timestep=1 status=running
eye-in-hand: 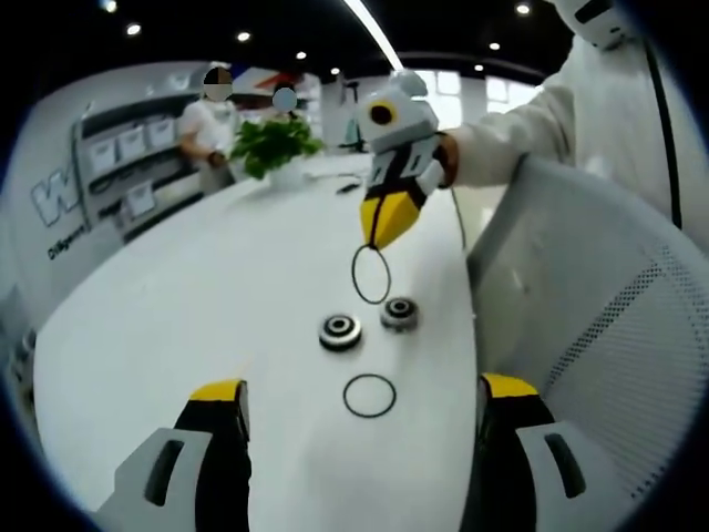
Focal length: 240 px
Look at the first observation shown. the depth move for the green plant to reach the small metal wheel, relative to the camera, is closer
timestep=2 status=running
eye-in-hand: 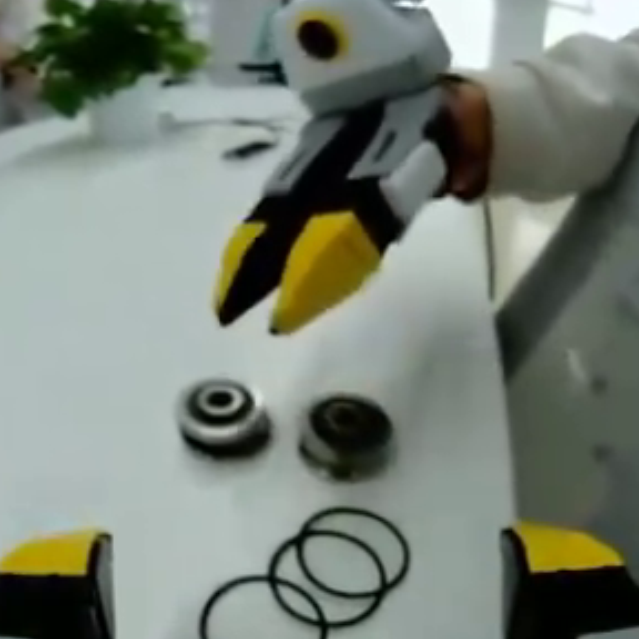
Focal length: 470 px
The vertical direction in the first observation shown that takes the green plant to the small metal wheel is down.
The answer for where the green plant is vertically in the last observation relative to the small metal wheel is up.
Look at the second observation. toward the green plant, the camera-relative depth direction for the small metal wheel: farther
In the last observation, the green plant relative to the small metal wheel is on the left.
